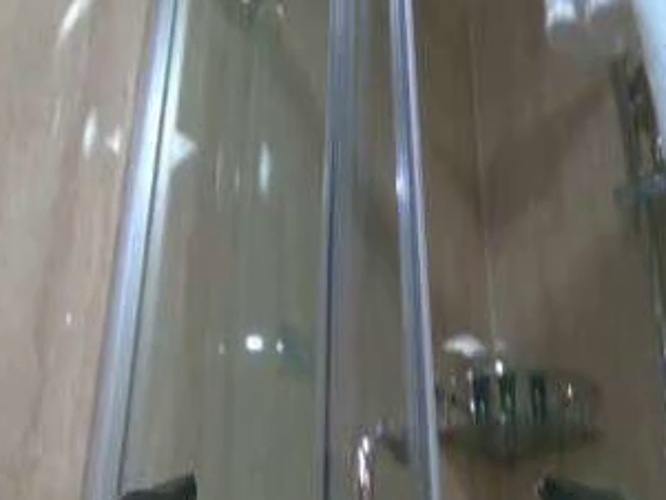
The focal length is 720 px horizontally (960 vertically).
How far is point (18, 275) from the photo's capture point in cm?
84.8

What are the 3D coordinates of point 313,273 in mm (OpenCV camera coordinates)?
(-18, 16, 658)

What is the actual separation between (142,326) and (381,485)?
1.534 feet

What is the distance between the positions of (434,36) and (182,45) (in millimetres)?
757

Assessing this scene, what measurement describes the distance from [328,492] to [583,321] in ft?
3.12

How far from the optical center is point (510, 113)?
1.64 metres

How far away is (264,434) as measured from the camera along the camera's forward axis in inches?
26.71

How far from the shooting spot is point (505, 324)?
1.51m

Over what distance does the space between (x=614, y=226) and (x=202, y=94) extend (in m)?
0.80

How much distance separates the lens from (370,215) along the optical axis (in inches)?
25.17

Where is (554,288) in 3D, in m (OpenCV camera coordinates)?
(0.442, 0.058, 1.437)

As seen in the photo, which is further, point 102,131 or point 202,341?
point 102,131

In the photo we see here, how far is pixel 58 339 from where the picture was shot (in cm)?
86.1

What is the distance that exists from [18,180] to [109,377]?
21.3 cm

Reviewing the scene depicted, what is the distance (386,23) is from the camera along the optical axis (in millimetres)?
720

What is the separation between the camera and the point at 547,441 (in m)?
1.33

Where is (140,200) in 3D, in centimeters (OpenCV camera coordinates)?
(-26.0, -5.0, 97.5)

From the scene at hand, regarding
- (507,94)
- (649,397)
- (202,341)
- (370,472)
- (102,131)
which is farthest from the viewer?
(507,94)

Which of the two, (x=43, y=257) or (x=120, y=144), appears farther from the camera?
(x=120, y=144)

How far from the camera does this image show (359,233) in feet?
2.08

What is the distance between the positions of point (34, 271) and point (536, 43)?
1176 millimetres

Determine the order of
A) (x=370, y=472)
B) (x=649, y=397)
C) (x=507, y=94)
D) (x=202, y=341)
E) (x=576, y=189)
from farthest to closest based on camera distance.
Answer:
(x=507, y=94), (x=576, y=189), (x=649, y=397), (x=202, y=341), (x=370, y=472)

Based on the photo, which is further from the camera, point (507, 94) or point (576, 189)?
point (507, 94)
